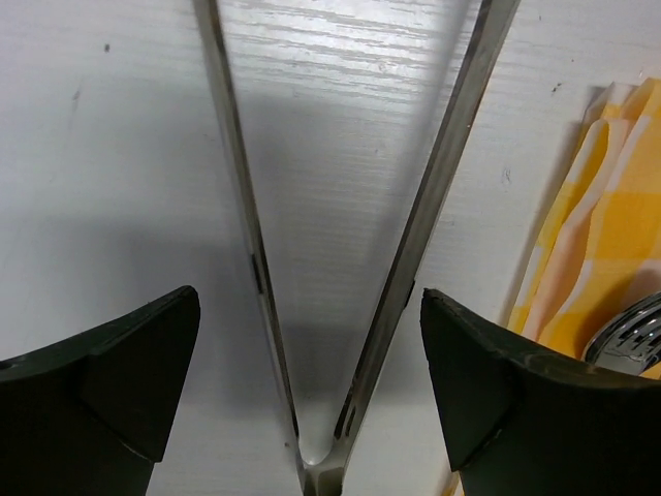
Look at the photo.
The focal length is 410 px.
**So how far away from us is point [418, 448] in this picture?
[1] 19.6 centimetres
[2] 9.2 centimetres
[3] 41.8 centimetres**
[1] 19.6 centimetres

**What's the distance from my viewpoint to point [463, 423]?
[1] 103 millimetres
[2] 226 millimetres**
[1] 103 millimetres

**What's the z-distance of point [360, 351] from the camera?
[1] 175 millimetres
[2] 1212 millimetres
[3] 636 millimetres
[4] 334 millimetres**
[1] 175 millimetres

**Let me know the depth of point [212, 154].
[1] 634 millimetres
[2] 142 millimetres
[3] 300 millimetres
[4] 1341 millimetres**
[2] 142 millimetres

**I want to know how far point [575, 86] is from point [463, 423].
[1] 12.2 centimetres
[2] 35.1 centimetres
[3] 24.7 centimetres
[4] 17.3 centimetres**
[1] 12.2 centimetres

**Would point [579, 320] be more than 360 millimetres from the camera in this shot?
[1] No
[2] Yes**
[1] No

